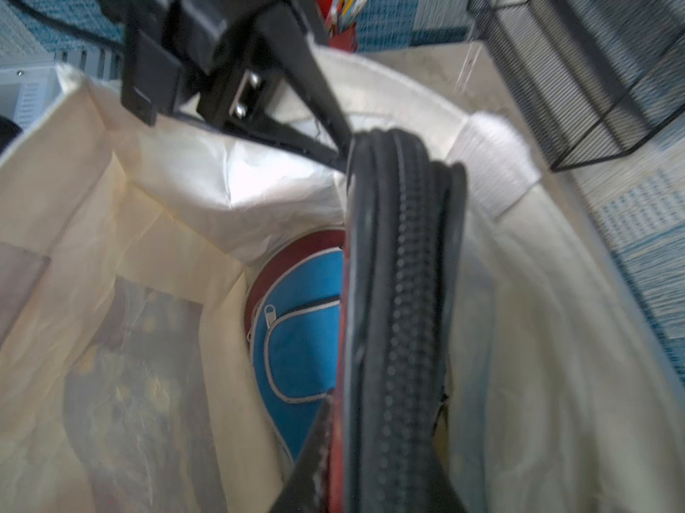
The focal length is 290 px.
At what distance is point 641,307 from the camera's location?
1.308ft

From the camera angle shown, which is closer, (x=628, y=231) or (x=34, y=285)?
(x=34, y=285)

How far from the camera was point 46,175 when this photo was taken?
15.6 cm

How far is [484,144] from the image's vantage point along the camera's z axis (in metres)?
0.134

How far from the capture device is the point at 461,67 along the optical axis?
1.812 feet

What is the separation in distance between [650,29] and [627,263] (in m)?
0.292

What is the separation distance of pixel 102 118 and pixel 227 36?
10.1 cm

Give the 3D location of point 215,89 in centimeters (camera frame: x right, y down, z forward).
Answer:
(-6.1, -7.7, 14.7)

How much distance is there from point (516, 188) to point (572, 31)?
0.486 m

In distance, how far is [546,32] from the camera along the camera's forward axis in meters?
0.449

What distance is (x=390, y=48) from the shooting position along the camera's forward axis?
0.616 metres

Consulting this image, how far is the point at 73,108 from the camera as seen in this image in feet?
0.504

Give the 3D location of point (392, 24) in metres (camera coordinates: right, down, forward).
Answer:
(0.107, -0.452, 0.590)

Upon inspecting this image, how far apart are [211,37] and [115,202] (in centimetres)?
13.7

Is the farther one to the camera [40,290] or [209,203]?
[209,203]

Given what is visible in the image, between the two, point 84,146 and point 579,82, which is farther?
point 579,82

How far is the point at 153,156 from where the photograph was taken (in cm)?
18.9

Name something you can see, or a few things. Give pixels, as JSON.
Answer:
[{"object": "dark red cover", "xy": [299, 254]}]
